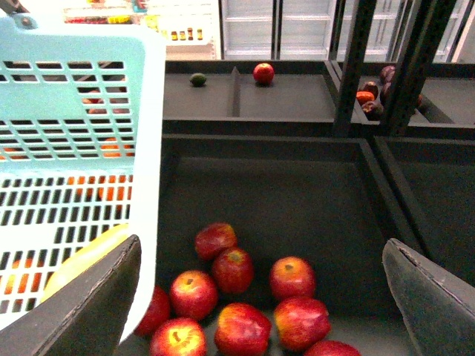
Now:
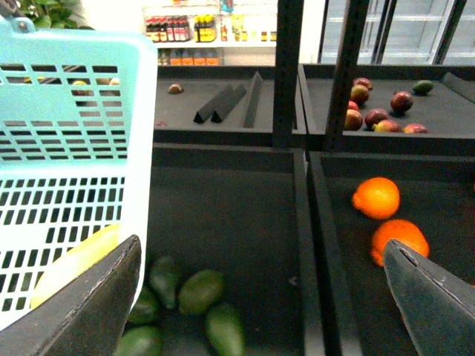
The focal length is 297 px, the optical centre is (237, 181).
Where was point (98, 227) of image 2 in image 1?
[107, 226]
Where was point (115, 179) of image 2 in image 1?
[123, 177]
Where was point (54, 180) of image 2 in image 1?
[62, 179]
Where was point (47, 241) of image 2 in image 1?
[56, 241]
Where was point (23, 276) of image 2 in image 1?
[33, 276]
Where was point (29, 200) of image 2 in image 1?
[36, 200]
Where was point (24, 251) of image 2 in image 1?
[33, 252]
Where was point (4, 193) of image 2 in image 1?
[12, 193]
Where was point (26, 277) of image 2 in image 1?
[36, 277]
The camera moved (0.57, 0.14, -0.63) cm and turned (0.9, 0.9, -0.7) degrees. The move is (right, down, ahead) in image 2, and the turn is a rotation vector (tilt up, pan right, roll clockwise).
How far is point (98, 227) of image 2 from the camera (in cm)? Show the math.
Same point in image 1: (107, 226)
Lens distortion: small
Corrected for the turn = (107, 226) rotated by (-0.9, -0.9, 0.7) degrees = (100, 229)
Disparity in x = 100 − 98 = 2 px, too small to triangulate
Depth ≈ 38.1 cm
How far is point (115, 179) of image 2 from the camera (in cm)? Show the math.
Same point in image 1: (123, 177)
Lens distortion: small
Corrected for the turn = (123, 177) rotated by (-0.9, -0.9, 0.7) degrees = (118, 180)
Disparity in x = 118 − 115 = 3 px, too small to triangulate
Depth ≈ 42.6 cm
